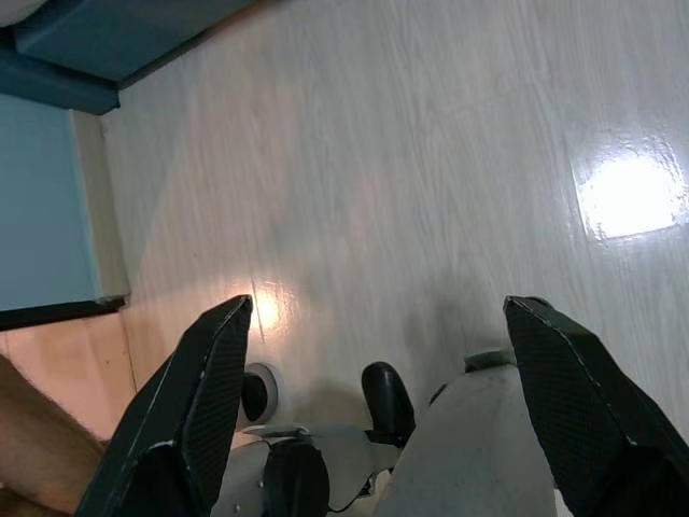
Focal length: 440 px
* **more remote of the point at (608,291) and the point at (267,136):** the point at (267,136)
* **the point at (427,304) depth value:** 63.8 cm
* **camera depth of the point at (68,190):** 91.0 cm
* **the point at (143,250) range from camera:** 91.9 cm
